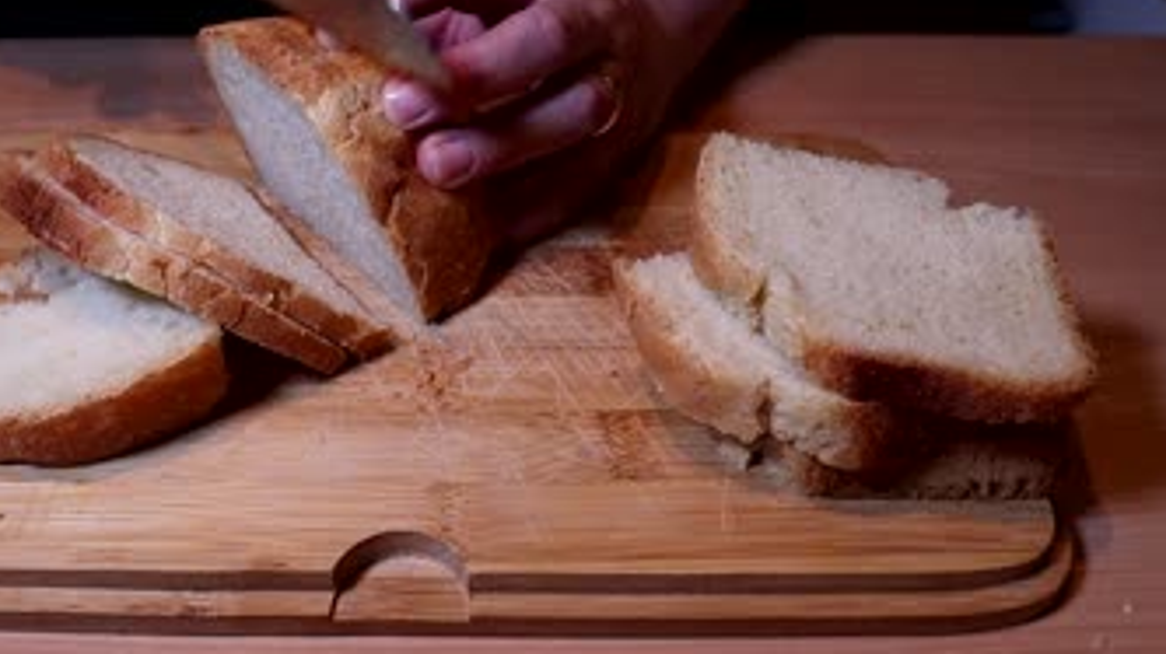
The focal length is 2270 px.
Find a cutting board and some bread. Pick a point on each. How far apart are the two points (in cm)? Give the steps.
Cutting board: pixel (355, 480), depth ≈ 62.2 cm
Bread: pixel (891, 285), depth ≈ 64.8 cm
Difference in the image plane ≈ 16.0 cm
Depth difference = 64.8 - 62.2 = 2.6 cm
Straight-line distance = √(difference in the image plane² + depth difference²) = √(16.0² + 2.6²) = 16.2 cm
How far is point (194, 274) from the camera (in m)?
0.648
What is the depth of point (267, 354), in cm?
67.3
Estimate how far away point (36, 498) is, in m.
0.617
